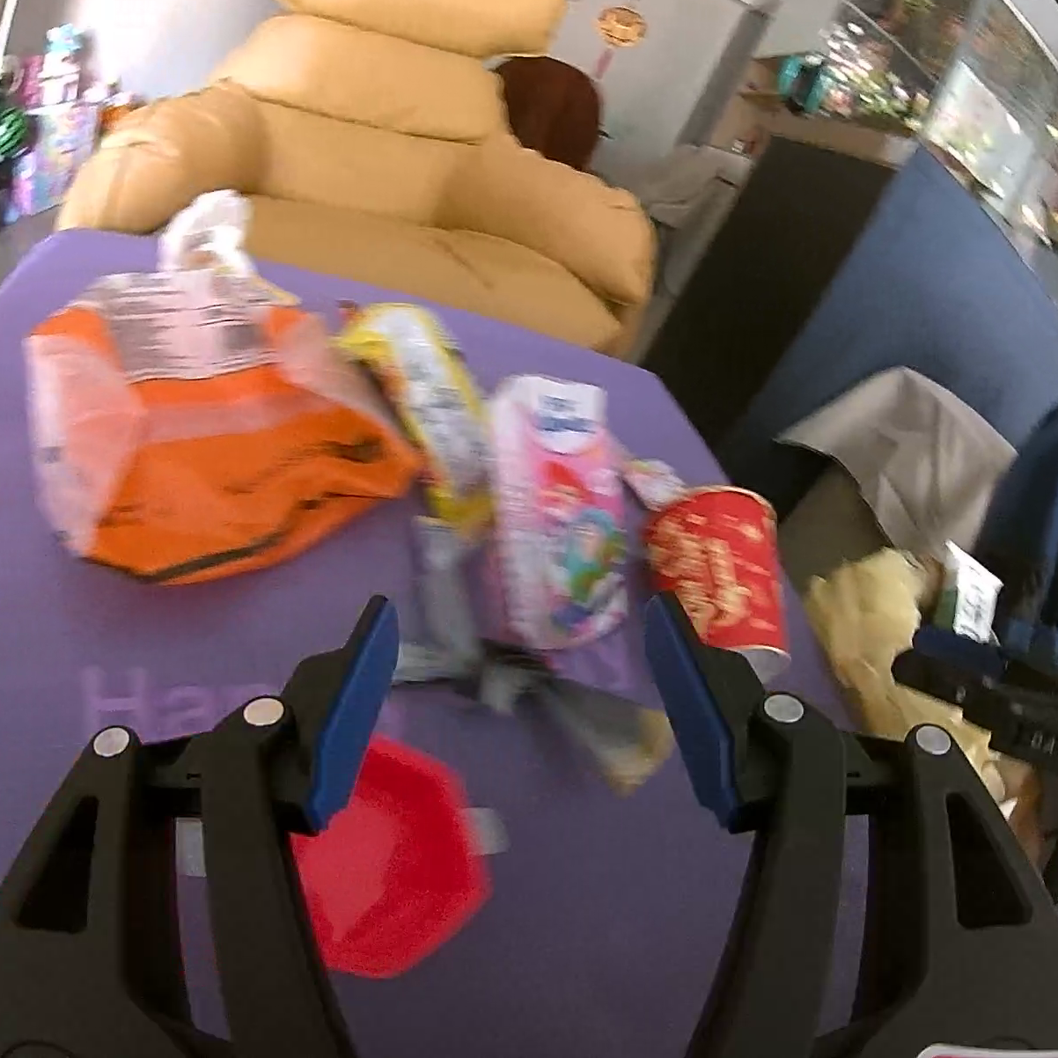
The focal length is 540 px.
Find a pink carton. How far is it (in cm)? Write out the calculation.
Position in the image: (560, 514)
Edge pixels: (554, 379), (566, 651)
Size in the image = sqrt((566 - 554)^2 + (651 - 379)^2) = 272 px
Actual size ≈ 11.7 cm
Distance = focal length * actual size / size in the image = 540 * 11.7 / 272 = 23.2 cm
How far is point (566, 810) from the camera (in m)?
0.166
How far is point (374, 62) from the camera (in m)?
0.743
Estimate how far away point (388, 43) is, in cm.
74.9
